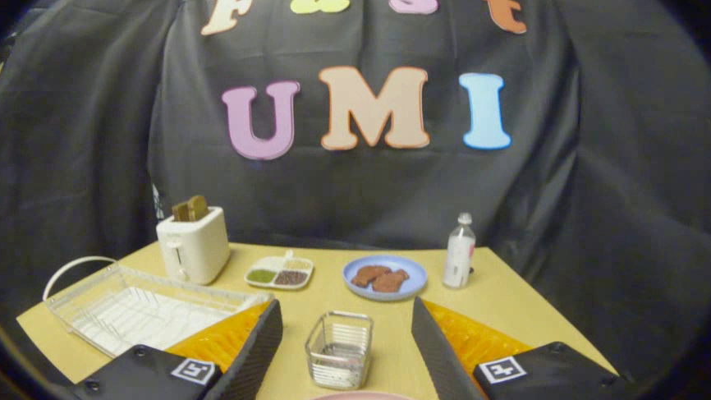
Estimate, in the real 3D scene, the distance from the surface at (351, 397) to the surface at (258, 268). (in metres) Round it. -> Approximately 0.47 m.
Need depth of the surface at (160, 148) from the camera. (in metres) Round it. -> Approximately 0.90 m.
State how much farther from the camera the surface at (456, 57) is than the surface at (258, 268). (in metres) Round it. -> Approximately 0.11 m.
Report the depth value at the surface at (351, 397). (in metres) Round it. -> Approximately 0.27 m.
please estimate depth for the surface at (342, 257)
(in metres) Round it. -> Approximately 0.77 m.
